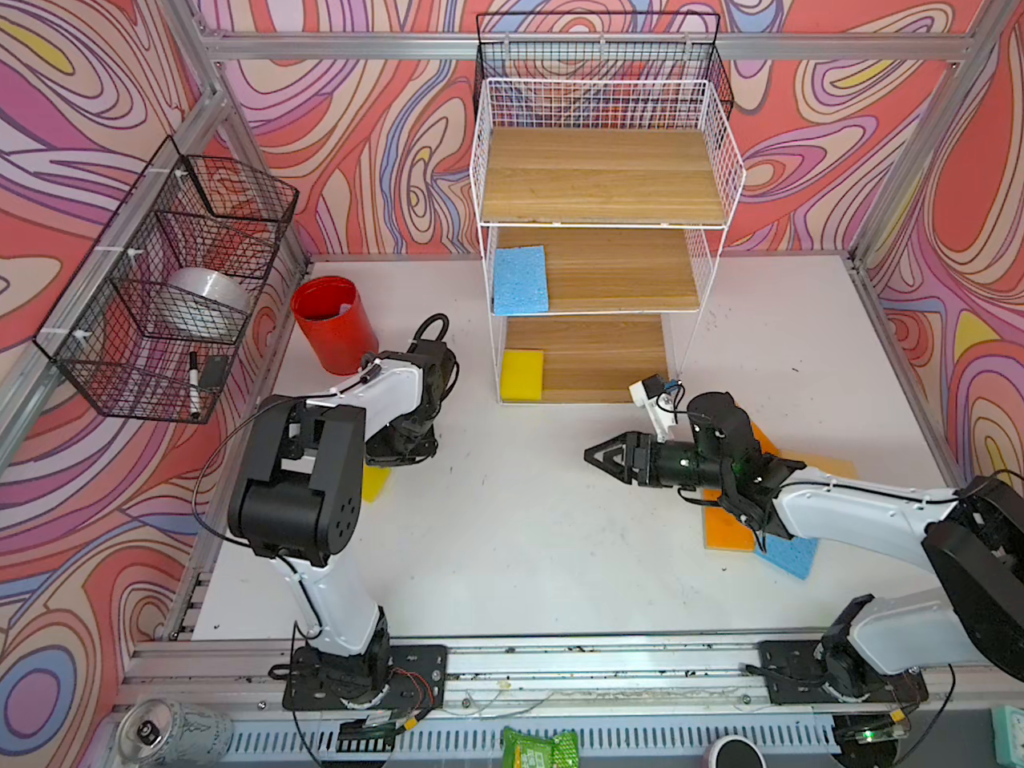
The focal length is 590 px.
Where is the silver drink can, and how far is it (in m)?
(165, 732), 0.586 m
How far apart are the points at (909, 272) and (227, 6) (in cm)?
125.6
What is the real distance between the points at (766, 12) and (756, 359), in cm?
57.9
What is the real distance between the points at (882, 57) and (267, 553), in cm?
111.9
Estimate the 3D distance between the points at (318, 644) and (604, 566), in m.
0.39
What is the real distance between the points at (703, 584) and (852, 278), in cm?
73.0
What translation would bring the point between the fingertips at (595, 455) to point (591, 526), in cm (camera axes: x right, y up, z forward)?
-0.3, -11.8, 5.1
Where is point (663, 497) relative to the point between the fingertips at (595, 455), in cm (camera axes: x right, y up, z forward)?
11.1, -8.4, 8.0
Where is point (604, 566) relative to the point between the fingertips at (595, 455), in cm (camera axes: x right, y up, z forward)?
1.4, -16.4, 1.8
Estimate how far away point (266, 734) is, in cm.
70.5
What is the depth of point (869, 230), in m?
1.23
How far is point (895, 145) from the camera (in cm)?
110.4
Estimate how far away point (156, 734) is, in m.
0.59
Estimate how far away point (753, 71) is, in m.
1.00
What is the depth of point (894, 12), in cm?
92.6
